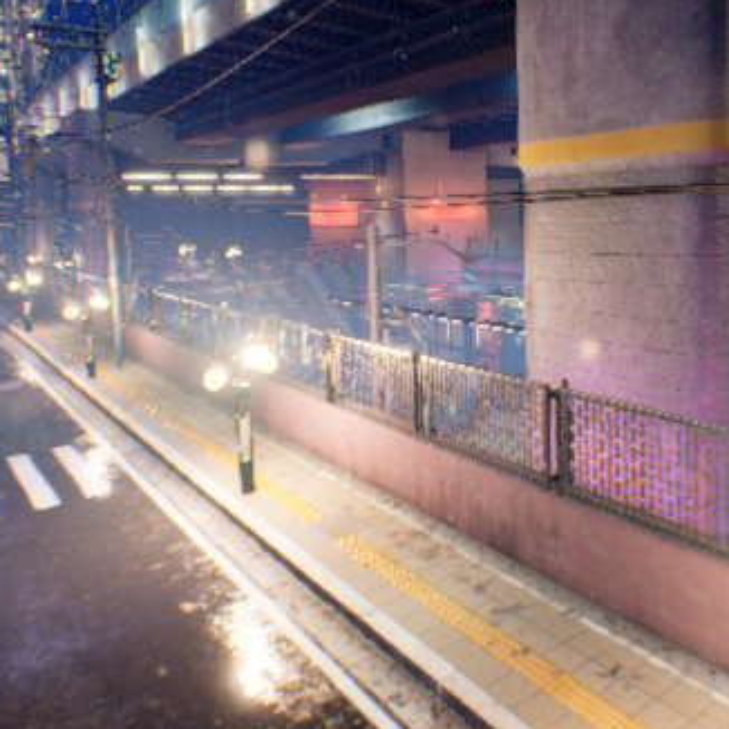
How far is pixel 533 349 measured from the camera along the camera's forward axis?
33.6 feet

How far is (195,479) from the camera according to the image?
12303mm

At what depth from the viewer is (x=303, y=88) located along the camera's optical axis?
898 inches

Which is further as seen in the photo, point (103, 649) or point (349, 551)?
point (349, 551)

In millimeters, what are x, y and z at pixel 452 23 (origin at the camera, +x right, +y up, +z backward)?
(2194, 8453, -16528)

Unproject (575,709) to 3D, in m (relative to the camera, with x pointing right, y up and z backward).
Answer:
(1.81, -2.83, -6.26)

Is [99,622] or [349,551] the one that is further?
[349,551]

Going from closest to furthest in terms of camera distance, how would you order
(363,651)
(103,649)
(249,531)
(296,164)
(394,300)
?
(363,651) → (103,649) → (249,531) → (296,164) → (394,300)

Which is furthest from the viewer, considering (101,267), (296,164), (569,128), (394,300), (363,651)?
(394,300)

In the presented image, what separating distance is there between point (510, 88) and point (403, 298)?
21.8 metres

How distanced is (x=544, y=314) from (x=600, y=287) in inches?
44.0

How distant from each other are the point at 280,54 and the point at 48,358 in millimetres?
11916

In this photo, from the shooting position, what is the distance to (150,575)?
9713 millimetres

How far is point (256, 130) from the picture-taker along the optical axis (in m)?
30.2

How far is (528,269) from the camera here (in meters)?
10.1

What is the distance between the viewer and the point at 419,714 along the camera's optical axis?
675cm

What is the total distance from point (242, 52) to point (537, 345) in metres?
17.3

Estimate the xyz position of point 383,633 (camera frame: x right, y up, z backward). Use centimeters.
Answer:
(25, -262, -763)

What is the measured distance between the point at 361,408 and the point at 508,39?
9.14 meters

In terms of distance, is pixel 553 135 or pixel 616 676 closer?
pixel 616 676

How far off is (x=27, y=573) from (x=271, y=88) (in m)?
20.0

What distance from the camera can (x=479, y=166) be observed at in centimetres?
4432

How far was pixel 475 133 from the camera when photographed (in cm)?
4065
